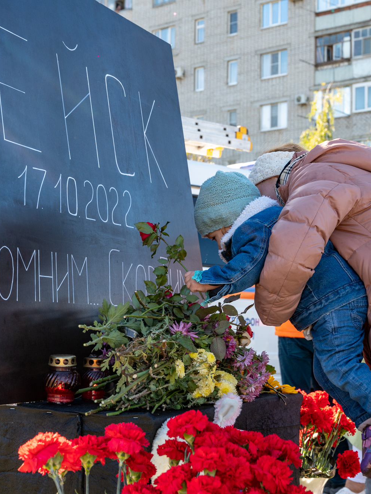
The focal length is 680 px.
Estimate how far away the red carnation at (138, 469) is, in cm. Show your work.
Endpoints: (145, 450), (145, 483)
Real span ~ 7.3 cm
Apparent span = 483 - 450 = 33 px
Distance from the camera = focal length * real span / apparent span = 680 * 7.3 / 33 = 150.4 cm
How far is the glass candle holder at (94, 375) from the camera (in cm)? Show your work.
Endpoints: (97, 357), (93, 400)
Real span ~ 13.7 cm
Apparent span = sqrt((97 - 93)**2 + (400 - 357)**2) = 43 px
Distance from the camera = focal length * real span / apparent span = 680 * 13.7 / 43 = 216.7 cm
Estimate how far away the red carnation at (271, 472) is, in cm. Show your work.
Endpoints: (252, 471), (292, 471)
Real span ~ 8.4 cm
Apparent span = 292 - 252 = 40 px
Distance from the camera = focal length * real span / apparent span = 680 * 8.4 / 40 = 142.8 cm
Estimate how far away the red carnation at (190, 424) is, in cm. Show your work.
Endpoints: (167, 434), (207, 417)
Real span ~ 10.0 cm
Apparent span = sqrt((207 - 167)**2 + (434 - 417)**2) = 43 px
Distance from the camera = focal length * real span / apparent span = 680 * 10.0 / 43 = 158.1 cm
